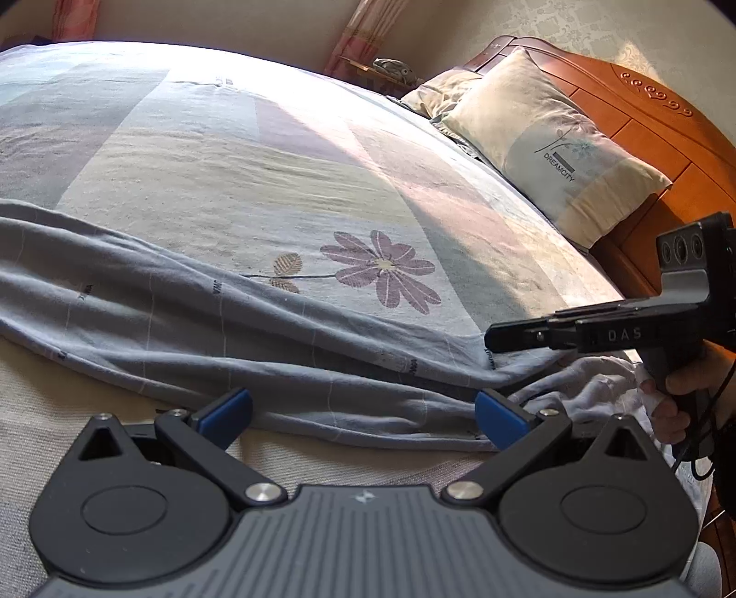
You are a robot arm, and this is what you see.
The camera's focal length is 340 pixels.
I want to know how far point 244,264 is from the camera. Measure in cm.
21.6 centimetres
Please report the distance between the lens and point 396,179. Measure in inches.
17.5 inches
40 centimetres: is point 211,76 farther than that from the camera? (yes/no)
Yes
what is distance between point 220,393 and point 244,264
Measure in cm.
10.1 centimetres
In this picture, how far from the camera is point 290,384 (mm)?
157 millimetres
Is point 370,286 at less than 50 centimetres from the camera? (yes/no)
Yes
